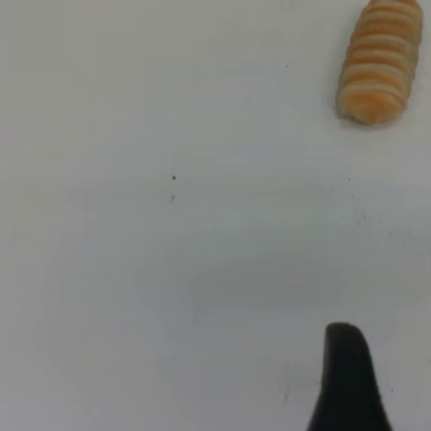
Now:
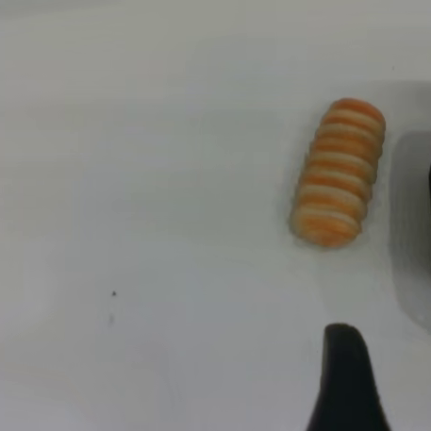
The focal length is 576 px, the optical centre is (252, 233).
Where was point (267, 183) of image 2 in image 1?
[312, 77]
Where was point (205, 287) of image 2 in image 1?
[258, 167]
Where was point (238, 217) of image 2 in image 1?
[286, 107]
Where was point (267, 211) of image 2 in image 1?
[314, 100]
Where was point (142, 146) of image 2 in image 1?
[192, 53]
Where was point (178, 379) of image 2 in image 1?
[239, 245]
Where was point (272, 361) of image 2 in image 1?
[327, 226]
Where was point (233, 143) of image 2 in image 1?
[277, 45]
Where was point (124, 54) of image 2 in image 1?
out of view
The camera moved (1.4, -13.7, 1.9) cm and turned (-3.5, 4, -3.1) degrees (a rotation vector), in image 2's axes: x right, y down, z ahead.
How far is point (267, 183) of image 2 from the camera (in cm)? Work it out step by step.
In image 1: (312, 77)
Lens distortion: small
With the camera's turn undone = (312, 77) rotated by (3.5, -4, 3.1) degrees = (282, 42)
Shift in y = 42 - 183 = -141 px
Pixels from centre = 42 - 233 = -191 px
Depth = (focal length * move down - pixels from centre * move ahead) / shift = (576 * (-13.7) - (-191) * 1.9) / (-141) = (-7891.2 - (-362.9)) / (-141) = -7528.3 / (-141) = 53.4 cm
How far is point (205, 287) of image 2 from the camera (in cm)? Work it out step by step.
In image 1: (258, 167)
Lens distortion: small
With the camera's turn undone = (258, 167) rotated by (3.5, -4, 3.1) degrees = (222, 130)
Shift in y = 130 - 287 = -157 px
Pixels from centre = 130 - 233 = -103 px
Depth = (focal length * move down - pixels from centre * move ahead) / shift = (576 * (-13.7) - (-103) * 1.9) / (-157) = (-7891.2 - (-195.7)) / (-157) = -7695.5 / (-157) = 49.0 cm
